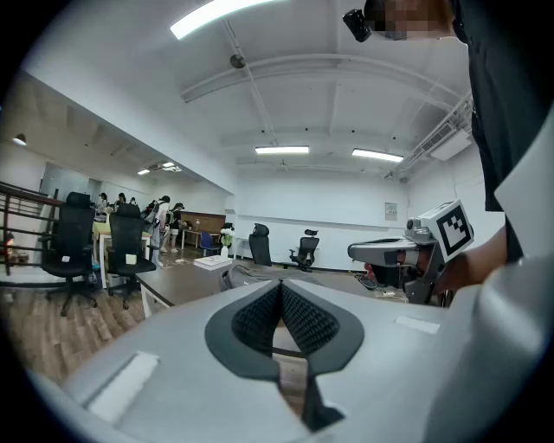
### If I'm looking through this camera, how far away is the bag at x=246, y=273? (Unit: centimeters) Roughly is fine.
approx. 63 cm

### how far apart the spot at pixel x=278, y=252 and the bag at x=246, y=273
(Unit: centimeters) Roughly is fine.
approx. 329 cm

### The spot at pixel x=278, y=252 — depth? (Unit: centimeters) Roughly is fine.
approx. 383 cm

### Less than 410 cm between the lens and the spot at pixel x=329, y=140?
yes

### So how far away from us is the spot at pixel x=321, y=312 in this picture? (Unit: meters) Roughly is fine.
approx. 0.06 m

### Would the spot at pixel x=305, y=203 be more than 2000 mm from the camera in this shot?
yes

